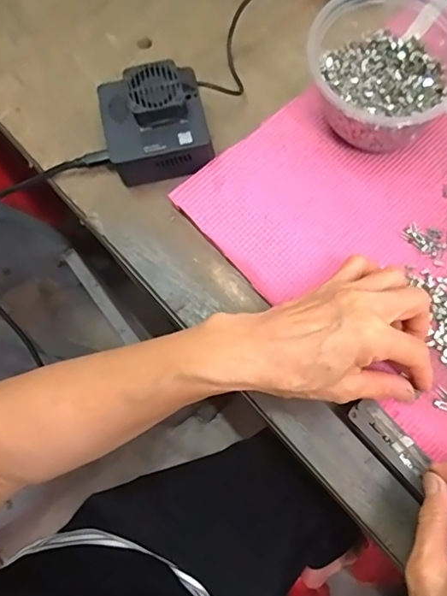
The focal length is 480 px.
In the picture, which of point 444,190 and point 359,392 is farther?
point 444,190

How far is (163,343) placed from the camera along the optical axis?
31.5 centimetres

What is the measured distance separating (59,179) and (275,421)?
0.854ft

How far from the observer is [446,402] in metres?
0.317

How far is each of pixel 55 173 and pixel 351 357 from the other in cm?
28.7

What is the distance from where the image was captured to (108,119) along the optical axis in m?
0.410

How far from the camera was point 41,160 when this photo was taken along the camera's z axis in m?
0.434

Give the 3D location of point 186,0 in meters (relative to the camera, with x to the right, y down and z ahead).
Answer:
(-0.027, -0.259, 0.479)

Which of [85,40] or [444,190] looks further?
[85,40]

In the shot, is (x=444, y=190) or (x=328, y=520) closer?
(x=444, y=190)

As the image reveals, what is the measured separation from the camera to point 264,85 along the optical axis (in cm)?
44.5

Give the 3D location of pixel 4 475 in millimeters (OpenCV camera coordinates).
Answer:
(-138, 116, 317)

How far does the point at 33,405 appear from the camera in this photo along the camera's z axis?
0.308m

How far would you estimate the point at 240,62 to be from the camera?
445 millimetres

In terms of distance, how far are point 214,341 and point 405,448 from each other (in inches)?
5.71

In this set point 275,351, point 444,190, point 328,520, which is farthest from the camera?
point 328,520

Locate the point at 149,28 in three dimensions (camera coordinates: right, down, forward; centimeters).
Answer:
(-5.9, -23.0, 47.2)

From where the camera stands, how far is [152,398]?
11.80 inches

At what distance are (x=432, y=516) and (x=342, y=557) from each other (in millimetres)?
631

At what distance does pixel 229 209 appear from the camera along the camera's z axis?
0.389 metres

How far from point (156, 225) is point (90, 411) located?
164mm

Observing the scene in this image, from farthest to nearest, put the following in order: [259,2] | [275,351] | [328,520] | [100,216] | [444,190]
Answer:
[328,520], [259,2], [100,216], [444,190], [275,351]

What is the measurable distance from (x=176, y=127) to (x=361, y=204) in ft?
0.500
